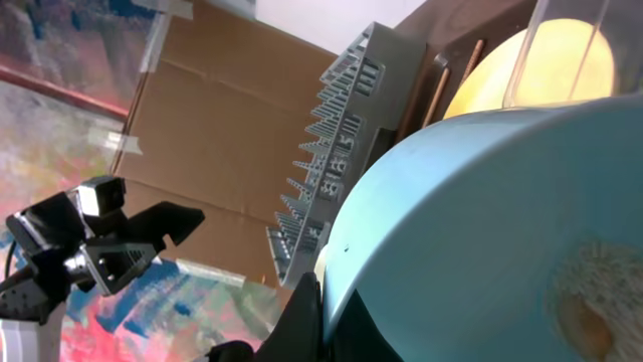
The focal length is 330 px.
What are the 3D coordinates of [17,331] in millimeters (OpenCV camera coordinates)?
(-398, 200, 428)

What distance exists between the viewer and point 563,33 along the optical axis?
17.0 centimetres

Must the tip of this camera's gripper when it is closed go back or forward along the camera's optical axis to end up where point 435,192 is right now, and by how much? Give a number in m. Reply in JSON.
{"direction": "back", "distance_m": 0.032}

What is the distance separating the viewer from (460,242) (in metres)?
0.121

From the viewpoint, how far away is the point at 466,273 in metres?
0.127

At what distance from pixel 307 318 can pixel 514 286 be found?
3.90 inches

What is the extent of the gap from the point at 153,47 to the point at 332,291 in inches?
44.09

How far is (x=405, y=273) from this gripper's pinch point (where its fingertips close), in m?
0.041

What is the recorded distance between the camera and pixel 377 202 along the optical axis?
0.082 m

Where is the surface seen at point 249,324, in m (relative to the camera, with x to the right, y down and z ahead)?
(-0.242, 0.507, 1.139)

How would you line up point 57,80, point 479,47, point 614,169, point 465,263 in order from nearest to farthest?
1. point 614,169
2. point 465,263
3. point 479,47
4. point 57,80

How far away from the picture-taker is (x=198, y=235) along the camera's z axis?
105.5 centimetres

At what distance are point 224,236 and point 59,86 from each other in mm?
668

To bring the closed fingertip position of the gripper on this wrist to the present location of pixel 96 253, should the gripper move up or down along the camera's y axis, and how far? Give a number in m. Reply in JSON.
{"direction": "down", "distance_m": 0.046}

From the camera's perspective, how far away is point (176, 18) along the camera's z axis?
3.220 feet

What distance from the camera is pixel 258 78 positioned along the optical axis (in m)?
1.043

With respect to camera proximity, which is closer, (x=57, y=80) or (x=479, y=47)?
(x=479, y=47)

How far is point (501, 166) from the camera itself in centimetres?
10.6

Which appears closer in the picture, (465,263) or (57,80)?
(465,263)

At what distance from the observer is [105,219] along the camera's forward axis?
0.409 m

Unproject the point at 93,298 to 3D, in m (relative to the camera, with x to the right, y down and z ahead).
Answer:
(-0.728, 0.384, 1.045)

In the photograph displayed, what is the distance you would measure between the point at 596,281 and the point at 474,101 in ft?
0.921

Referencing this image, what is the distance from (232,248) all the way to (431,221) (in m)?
1.037

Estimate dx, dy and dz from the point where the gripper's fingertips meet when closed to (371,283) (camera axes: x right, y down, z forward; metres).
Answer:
(0.019, 0.002, 0.022)

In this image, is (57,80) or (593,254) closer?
(593,254)

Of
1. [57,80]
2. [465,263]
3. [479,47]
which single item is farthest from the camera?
[57,80]

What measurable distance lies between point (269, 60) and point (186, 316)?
35.35 inches
